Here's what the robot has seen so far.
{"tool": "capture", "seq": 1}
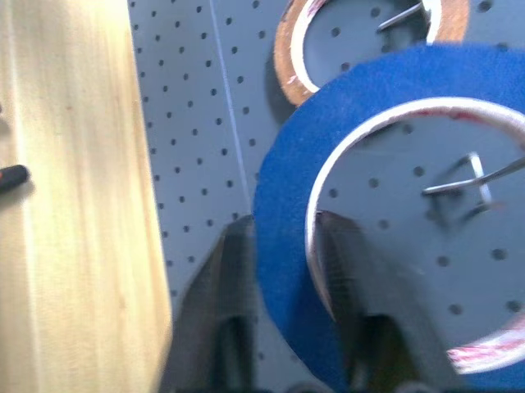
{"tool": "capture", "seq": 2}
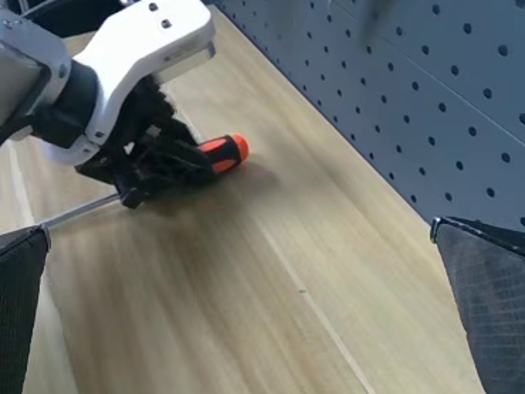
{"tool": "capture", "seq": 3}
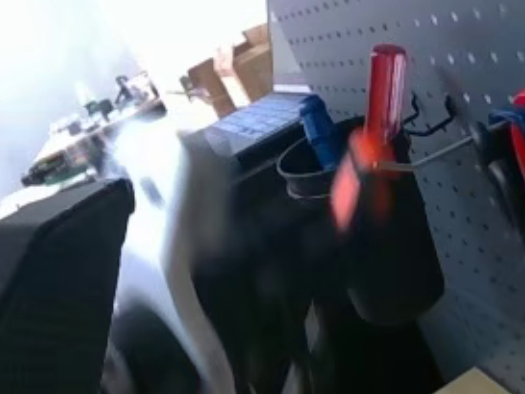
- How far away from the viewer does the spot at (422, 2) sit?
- Approx. 15.7 in.
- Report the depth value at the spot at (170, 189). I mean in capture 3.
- Approx. 9.9 in.
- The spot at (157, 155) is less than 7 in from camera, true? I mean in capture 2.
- No.
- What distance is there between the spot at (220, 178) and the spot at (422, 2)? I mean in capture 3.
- Approx. 7.5 in.
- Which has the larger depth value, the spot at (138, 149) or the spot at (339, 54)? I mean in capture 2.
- The spot at (339, 54).
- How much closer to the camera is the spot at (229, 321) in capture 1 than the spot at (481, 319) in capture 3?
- 20.1 in.
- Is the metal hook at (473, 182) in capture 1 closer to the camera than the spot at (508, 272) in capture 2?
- No.
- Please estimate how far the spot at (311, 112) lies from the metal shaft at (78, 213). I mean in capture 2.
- Approx. 7.7 in.
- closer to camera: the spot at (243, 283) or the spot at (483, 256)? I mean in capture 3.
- The spot at (243, 283).
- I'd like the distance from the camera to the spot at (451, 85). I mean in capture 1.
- Approx. 3.6 in.
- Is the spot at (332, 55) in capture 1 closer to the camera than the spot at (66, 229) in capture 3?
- No.
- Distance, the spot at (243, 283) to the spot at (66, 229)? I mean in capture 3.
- Approx. 8.5 in.
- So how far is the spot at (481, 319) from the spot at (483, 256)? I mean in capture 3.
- Approx. 3.6 in.
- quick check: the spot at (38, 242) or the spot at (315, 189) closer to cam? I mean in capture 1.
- The spot at (315, 189).
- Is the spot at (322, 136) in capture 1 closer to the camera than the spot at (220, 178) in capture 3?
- Yes.
